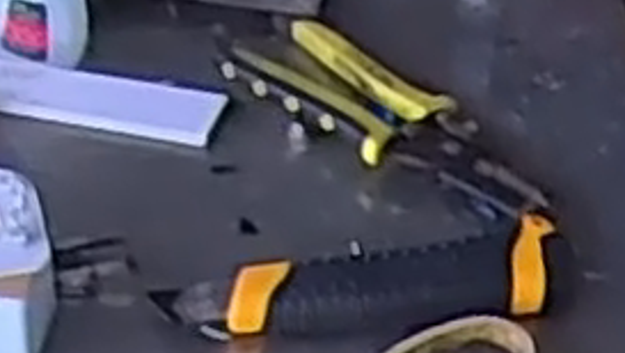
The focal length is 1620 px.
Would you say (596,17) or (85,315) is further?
(596,17)

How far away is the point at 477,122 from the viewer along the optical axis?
2.329ft

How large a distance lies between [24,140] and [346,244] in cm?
15.3

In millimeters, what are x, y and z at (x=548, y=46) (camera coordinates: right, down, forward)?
(114, -62, 773)

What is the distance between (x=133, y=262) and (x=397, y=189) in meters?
0.116

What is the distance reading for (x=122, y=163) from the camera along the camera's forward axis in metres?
0.697

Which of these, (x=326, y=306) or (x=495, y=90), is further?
(x=495, y=90)

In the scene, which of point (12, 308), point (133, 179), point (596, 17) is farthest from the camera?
point (596, 17)

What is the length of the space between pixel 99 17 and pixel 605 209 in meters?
0.253

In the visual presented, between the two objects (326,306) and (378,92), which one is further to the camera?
(378,92)

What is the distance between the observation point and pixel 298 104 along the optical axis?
27.69 inches

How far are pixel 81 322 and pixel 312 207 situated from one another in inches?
4.36

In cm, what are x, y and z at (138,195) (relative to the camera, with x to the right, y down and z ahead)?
(-7.2, 0.8, 67.9)

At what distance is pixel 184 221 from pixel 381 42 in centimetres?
14.0

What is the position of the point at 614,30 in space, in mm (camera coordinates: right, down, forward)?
(151, -73, 799)

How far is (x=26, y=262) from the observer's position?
587 millimetres

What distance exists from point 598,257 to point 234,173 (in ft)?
0.521

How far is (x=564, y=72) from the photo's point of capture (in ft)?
2.473

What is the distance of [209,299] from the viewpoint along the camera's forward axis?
62.2cm

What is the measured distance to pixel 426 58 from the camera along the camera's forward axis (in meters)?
0.748

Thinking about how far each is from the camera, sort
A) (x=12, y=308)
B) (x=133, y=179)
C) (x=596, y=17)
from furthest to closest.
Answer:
(x=596, y=17)
(x=133, y=179)
(x=12, y=308)

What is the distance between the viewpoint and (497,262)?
63.3cm

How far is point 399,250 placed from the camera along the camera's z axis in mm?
643
